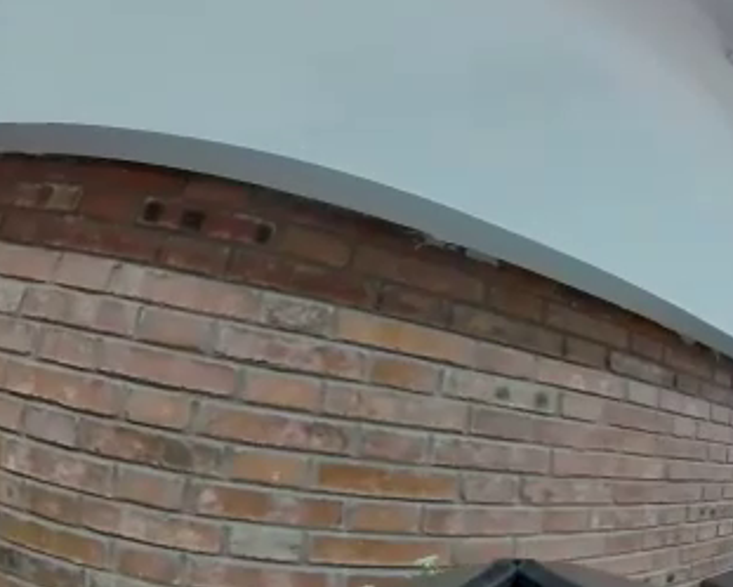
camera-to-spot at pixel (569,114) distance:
59 centimetres
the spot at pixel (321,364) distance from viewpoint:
56 centimetres
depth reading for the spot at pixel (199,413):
52 centimetres
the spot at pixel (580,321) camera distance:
62 centimetres
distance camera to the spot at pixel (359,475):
51 centimetres
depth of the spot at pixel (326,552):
47 centimetres
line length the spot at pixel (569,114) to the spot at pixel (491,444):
63 centimetres
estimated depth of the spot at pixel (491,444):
54 centimetres
